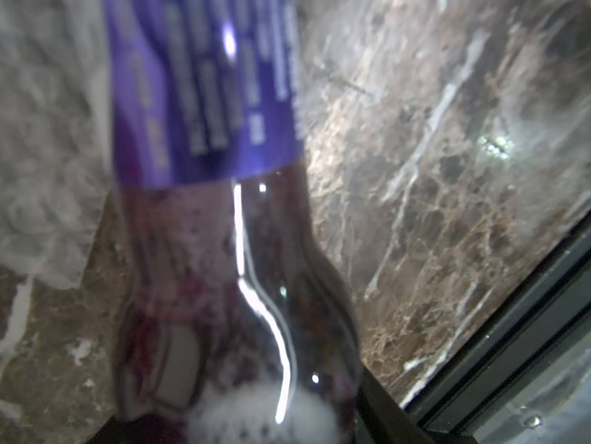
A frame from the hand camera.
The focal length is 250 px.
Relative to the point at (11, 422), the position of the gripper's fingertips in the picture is higher.
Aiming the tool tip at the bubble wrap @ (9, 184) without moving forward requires 6.5 cm left and 6.7 cm up.
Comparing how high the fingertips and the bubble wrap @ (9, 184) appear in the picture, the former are lower.
